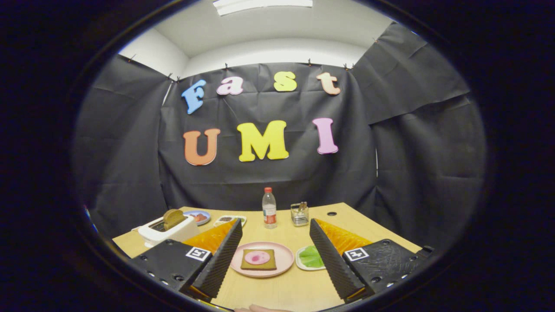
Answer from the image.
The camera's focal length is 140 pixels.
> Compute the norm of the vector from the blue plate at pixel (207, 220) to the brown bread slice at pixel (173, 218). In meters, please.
approx. 0.366 m
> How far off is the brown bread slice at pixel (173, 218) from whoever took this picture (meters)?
approx. 0.279 m
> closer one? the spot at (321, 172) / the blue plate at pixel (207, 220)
the blue plate at pixel (207, 220)
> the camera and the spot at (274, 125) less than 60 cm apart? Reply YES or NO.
NO
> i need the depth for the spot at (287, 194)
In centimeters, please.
approx. 97.0 cm
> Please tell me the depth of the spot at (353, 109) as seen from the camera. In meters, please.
approx. 0.979 m
